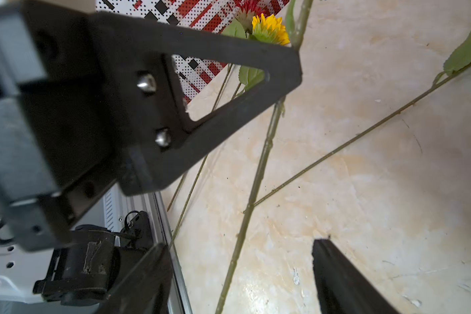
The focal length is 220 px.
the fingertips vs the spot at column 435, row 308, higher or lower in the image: higher
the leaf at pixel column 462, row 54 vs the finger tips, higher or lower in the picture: higher
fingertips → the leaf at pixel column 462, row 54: 14.5 inches
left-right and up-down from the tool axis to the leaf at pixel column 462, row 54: right 11.0 inches, up 1.7 inches
